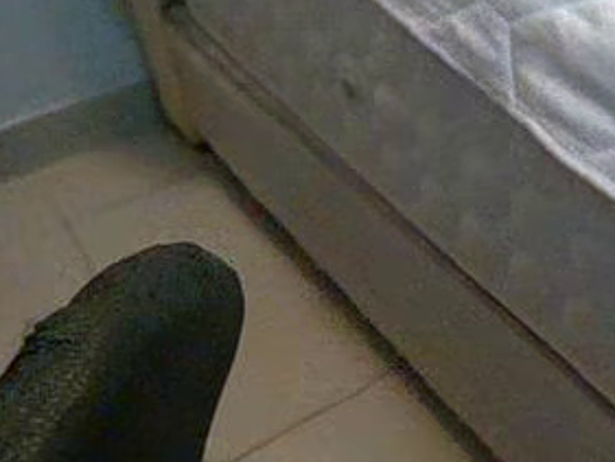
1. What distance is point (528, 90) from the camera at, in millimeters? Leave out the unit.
612
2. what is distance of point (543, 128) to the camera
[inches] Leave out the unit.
23.6
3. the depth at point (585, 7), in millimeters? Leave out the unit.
575
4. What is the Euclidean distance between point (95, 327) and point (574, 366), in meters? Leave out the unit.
0.657
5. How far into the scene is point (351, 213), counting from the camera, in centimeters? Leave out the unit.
100.4
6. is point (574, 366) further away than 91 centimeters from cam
No.
